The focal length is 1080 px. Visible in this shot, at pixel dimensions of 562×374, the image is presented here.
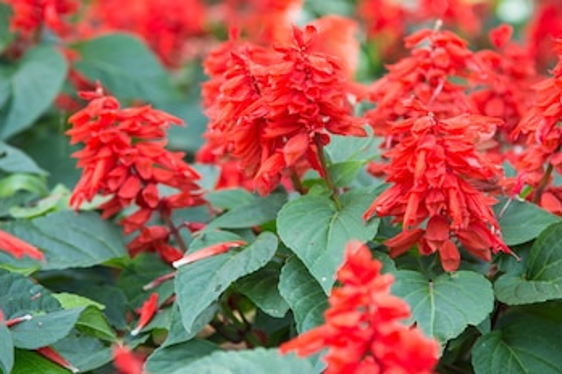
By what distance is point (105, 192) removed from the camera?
2.42 metres

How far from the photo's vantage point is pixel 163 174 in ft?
8.00

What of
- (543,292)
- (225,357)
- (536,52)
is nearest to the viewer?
(225,357)

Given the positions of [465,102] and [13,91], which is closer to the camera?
[465,102]

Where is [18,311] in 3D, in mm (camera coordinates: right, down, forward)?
(-528, 252, 2203)

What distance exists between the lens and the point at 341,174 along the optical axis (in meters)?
2.40

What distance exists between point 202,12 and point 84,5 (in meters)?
0.69

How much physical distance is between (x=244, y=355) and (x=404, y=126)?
631 mm

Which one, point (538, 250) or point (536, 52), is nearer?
point (538, 250)

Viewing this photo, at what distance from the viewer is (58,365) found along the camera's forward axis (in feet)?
7.14

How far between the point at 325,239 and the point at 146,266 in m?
0.62

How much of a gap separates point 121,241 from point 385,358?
4.10 feet

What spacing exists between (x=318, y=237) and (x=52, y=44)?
1846 mm

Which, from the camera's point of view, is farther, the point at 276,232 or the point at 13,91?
the point at 13,91

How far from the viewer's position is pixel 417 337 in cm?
149

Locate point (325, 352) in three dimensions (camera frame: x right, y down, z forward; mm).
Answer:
(75, 280, 1819)

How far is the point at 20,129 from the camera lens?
3.30 m

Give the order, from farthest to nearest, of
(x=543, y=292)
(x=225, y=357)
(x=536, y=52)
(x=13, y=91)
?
(x=536, y=52) → (x=13, y=91) → (x=543, y=292) → (x=225, y=357)

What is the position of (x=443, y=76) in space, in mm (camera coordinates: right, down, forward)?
(377, -257, 2489)

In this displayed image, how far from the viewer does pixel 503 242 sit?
213cm

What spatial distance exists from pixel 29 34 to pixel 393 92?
151cm

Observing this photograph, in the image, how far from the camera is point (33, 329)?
213 centimetres

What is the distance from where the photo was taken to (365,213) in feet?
7.01
